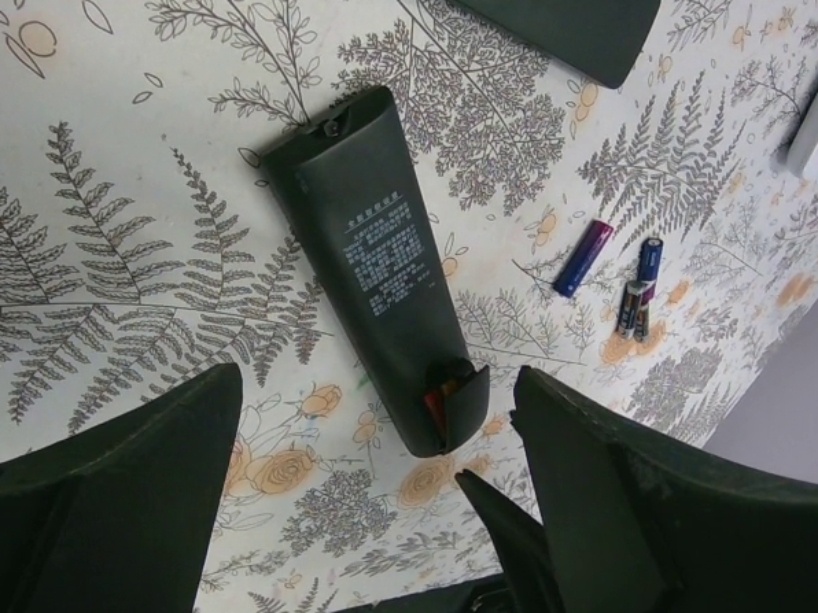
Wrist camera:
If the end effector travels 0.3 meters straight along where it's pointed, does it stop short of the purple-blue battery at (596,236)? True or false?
False.
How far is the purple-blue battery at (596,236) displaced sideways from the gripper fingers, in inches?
Right by 4 inches.
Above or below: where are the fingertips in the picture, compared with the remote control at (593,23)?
Below.
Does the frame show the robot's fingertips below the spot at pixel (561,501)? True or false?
False.
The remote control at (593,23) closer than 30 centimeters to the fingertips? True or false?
True.
